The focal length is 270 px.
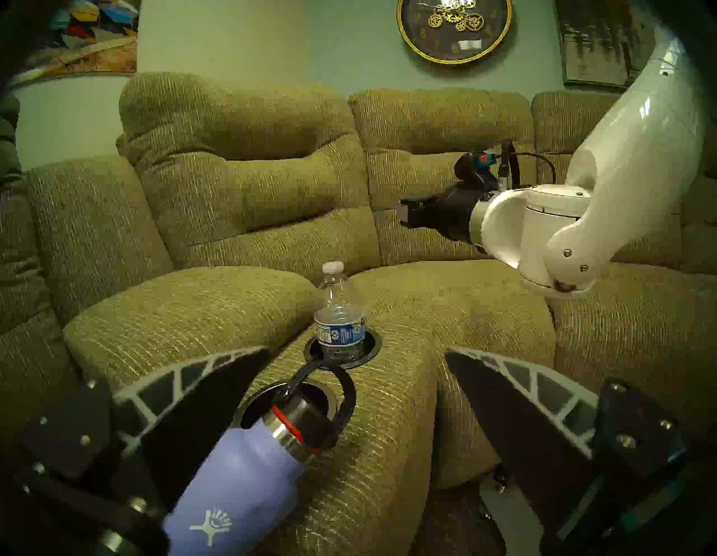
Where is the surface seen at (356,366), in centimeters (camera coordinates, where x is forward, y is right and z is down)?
(33.4, 0.1, 11.2)

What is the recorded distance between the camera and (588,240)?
18.7 cm

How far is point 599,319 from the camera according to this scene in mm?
506

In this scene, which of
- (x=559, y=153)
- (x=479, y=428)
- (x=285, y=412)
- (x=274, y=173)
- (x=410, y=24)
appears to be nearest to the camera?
(x=285, y=412)

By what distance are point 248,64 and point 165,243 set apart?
1.087 meters

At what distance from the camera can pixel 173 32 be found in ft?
2.630

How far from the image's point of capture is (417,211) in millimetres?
369

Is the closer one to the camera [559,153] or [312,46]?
[559,153]

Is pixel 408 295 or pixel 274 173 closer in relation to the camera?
pixel 408 295

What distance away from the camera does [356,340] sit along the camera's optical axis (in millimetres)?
350

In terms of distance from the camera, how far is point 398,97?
94.3cm

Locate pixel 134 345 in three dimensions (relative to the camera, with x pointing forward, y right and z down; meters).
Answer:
(0.259, -0.238, 0.074)

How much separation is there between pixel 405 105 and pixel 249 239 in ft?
2.409

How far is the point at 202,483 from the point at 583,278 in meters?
0.312

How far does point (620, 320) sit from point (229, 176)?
96.4cm

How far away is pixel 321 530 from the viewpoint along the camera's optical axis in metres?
0.167

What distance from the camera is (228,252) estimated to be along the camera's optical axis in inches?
25.65
